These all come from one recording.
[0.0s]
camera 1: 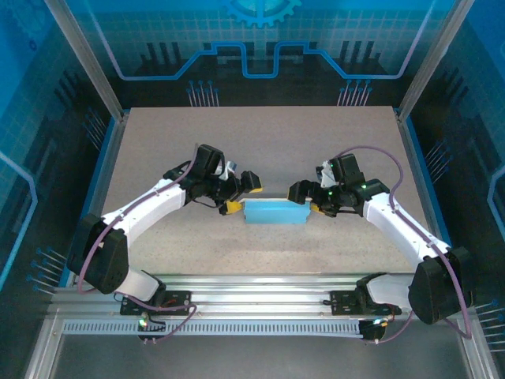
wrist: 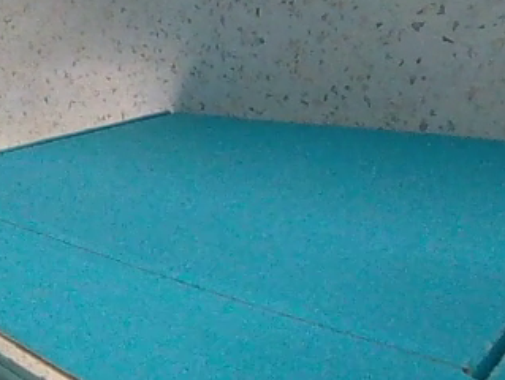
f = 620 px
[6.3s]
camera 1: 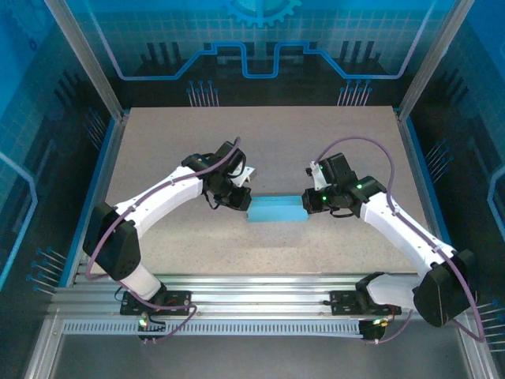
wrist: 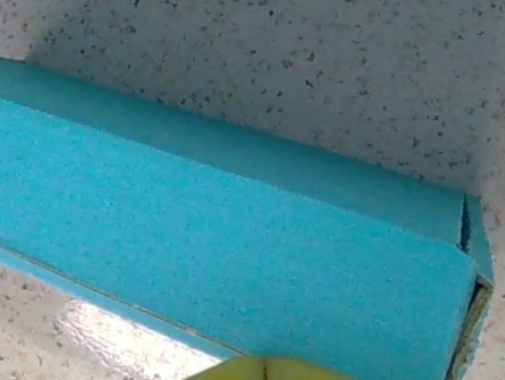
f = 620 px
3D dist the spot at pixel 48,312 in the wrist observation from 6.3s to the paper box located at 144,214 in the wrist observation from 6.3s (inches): 7.3
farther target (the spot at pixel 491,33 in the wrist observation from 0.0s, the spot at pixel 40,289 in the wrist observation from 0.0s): spot at pixel 491,33 in the wrist observation from 0.0s
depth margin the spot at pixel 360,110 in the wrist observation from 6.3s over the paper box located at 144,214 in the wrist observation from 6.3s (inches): 4.6
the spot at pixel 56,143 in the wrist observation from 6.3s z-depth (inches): 4.7
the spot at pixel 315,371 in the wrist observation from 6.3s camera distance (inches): 3.3
